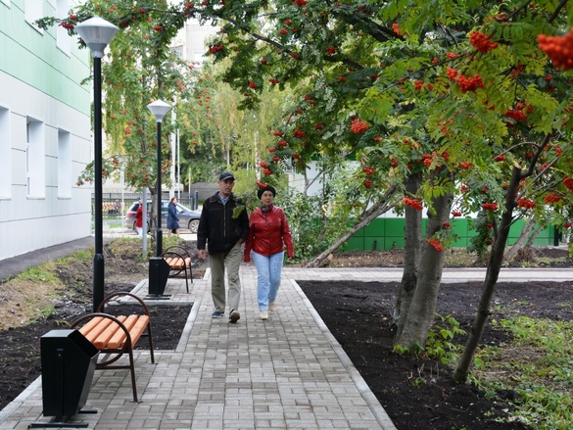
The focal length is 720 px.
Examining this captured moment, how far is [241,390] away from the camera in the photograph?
6333mm

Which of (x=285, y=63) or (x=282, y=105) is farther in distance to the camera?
(x=282, y=105)

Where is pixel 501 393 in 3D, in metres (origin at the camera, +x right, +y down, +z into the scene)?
(2.04, 1.70, 6.82)

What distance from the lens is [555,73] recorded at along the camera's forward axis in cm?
616

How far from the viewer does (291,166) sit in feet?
28.6

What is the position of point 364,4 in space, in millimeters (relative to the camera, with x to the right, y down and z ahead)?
(856, -2300, 7834)

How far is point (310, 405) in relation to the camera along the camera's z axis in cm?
589

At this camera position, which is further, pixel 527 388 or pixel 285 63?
pixel 285 63

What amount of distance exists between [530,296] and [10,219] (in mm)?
10396

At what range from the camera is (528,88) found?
5016 millimetres

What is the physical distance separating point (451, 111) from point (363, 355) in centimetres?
419

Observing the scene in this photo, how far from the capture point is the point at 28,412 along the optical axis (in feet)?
18.2

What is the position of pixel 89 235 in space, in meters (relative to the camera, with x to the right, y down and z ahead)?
(-6.67, 0.70, 24.33)

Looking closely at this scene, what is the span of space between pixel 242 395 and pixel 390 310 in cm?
573

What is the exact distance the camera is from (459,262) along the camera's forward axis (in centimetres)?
1894

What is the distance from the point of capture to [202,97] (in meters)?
21.3

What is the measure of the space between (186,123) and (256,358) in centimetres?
1477

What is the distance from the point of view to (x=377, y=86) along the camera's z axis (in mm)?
5436

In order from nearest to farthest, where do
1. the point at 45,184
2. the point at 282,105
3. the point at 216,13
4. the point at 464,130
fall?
the point at 464,130, the point at 216,13, the point at 45,184, the point at 282,105

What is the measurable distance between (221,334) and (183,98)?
1303cm

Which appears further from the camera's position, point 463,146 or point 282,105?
point 282,105

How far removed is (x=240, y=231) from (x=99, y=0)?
600 cm

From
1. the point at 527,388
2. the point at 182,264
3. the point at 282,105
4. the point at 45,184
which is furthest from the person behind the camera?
the point at 282,105
